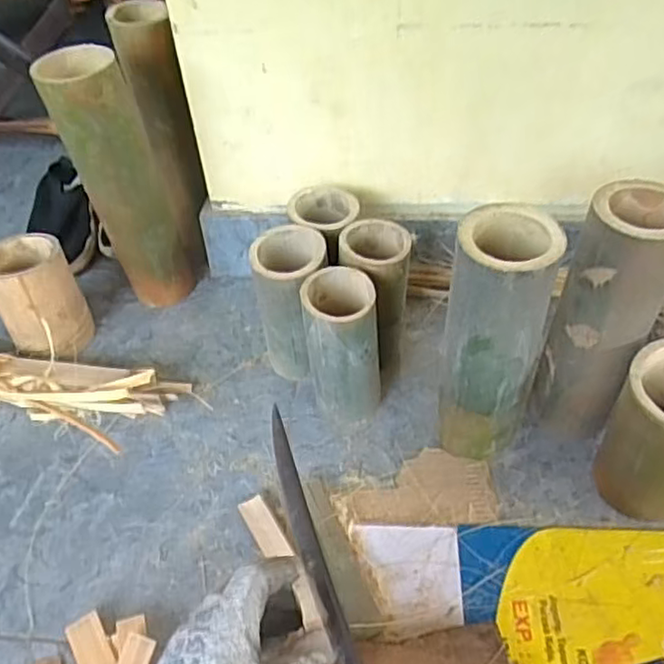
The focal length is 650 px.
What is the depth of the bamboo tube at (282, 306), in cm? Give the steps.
Edge pixels: (283, 225), (305, 377)
Physical size ≈ 17.4 cm
Apparent size = √((305 - 283)² + (377 - 225)²) = 154 px
Distance from the camera = focal length × physical size / apparent size = 650 × 17.4 / 154 = 73.4 cm
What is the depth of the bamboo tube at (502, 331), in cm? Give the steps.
Edge pixels: (517, 204), (475, 459)
Physical size ≈ 24.2 cm
Apparent size = √((517 - 475)² + (459 - 204)²) = 258 px
Distance from the camera = focal length × physical size / apparent size = 650 × 24.2 / 258 = 61.0 cm
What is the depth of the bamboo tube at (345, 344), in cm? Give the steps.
Edge pixels: (336, 266), (346, 423)
Physical size ≈ 16.8 cm
Apparent size = √((346 - 336)² + (423 - 266)²) = 157 px
Distance from the camera = focal length × physical size / apparent size = 650 × 16.8 / 157 = 69.6 cm
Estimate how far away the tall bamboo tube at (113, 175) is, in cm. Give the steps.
Edge pixels: (63, 47), (181, 300)
Physical size ≈ 32.9 cm
Apparent size = √((181 - 63)² + (300 - 47)²) = 279 px
Distance from the camera = focal length × physical size / apparent size = 650 × 32.9 / 279 = 76.6 cm
